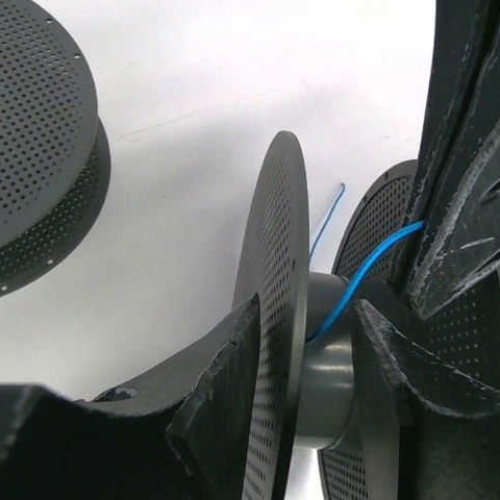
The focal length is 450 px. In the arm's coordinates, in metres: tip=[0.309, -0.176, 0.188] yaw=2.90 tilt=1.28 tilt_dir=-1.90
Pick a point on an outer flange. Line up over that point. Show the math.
Outer flange: at (275, 260)
Where the gripper would land: (240, 375)
Gap right in the image ~ -0.011 m (measured in the arm's xy plane; from this camera angle, the point appears right of the landing spot)
Gap up in the image ~ 0.019 m
Image right, in the arm's axes = (cos(yaw), sin(yaw)) = (cos(2.90), sin(2.90)) = (-0.971, 0.239)
Image up, in the arm's axes = (-sin(yaw), cos(yaw)) = (-0.239, -0.971)
Move = gap right * image right + gap up * image up = -0.011 * (-0.971, 0.239) + 0.019 * (-0.239, -0.971) = (0.006, -0.021) m
Goal = tip + move = (0.309, -0.176) + (0.006, -0.021) = (0.315, -0.197) m
Distance to move = sqrt(0.006**2 + (-0.021)**2) = 0.022 m
Lined up to begin with (within 0.02 m)? 0.022 >= 0.02, so no
